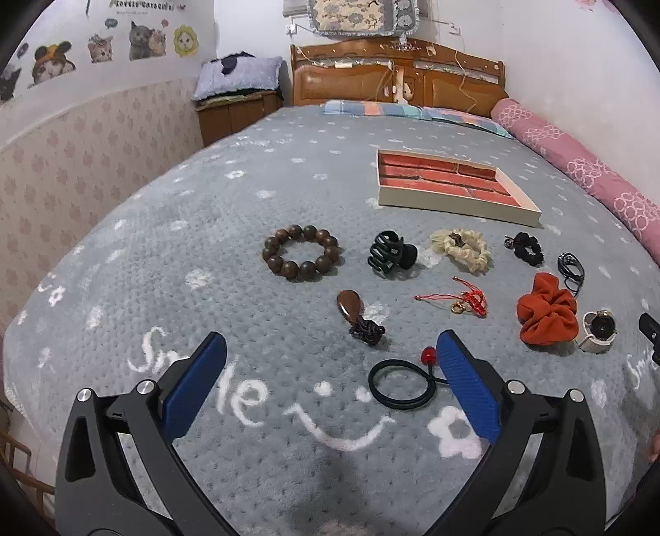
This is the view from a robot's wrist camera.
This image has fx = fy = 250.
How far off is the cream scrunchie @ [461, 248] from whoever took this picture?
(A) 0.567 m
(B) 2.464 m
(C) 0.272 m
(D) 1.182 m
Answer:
(C)
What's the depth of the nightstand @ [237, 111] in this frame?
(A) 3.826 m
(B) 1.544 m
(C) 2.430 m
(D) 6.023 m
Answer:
(B)
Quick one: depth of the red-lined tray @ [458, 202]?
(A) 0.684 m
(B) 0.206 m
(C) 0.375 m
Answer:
(C)
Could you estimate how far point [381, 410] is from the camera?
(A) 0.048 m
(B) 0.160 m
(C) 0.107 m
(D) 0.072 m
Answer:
(B)
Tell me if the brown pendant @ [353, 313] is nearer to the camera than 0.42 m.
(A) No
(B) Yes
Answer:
(B)
